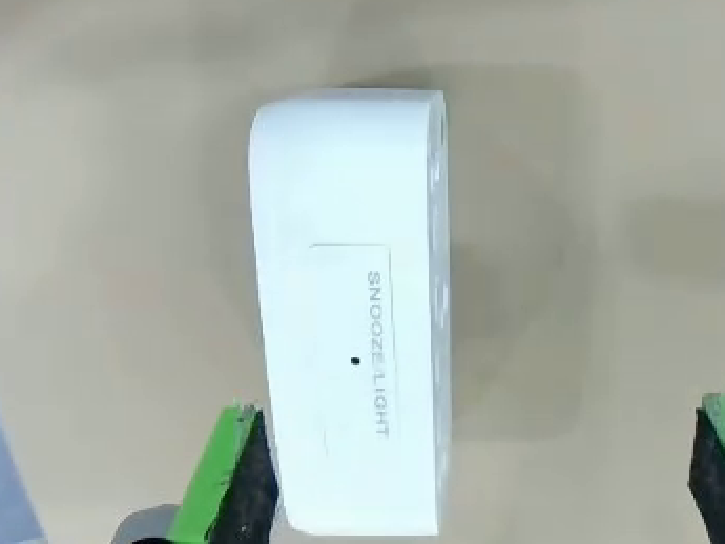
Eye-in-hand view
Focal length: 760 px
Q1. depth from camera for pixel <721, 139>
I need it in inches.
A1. 9.1

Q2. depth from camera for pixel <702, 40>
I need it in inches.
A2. 8.7

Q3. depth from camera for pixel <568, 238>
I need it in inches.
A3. 9.9

